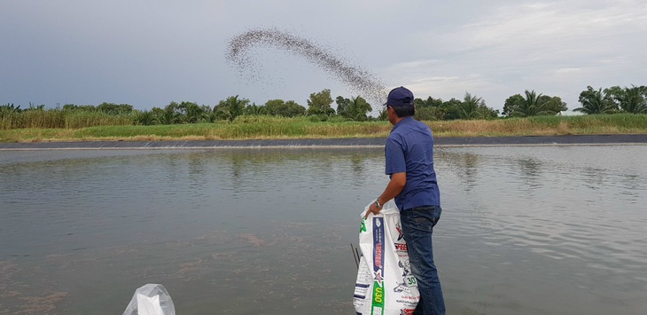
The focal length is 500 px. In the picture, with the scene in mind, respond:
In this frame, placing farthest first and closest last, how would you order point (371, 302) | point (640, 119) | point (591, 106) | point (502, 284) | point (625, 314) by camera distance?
point (591, 106) > point (640, 119) > point (502, 284) > point (625, 314) > point (371, 302)

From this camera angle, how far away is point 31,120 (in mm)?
40125

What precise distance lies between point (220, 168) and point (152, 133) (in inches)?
858

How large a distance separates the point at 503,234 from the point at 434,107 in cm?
5376

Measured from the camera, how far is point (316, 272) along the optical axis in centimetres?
477

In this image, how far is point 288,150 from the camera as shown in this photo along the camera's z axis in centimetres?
2595

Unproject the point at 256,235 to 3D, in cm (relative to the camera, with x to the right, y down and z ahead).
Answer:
(-84, 98, 632)

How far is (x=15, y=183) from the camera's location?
12703 mm

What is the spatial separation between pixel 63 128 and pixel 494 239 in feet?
135

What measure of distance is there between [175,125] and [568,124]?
27.3 m

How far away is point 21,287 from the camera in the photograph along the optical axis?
4461mm

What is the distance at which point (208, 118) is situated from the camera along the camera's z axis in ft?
156

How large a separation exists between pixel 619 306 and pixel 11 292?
4929 millimetres

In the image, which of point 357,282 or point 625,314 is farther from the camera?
point 625,314

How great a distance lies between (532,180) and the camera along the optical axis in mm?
11094

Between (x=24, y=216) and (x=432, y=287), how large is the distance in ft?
23.7

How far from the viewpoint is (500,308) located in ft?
12.4

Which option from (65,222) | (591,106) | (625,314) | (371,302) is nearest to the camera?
(371,302)

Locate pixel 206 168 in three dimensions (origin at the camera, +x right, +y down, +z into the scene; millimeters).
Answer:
(-3736, 338, 16031)

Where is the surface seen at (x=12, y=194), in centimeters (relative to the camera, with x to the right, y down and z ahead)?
(-651, 78, 1056)

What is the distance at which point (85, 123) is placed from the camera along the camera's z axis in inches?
1593

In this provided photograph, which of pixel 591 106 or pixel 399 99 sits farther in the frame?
pixel 591 106
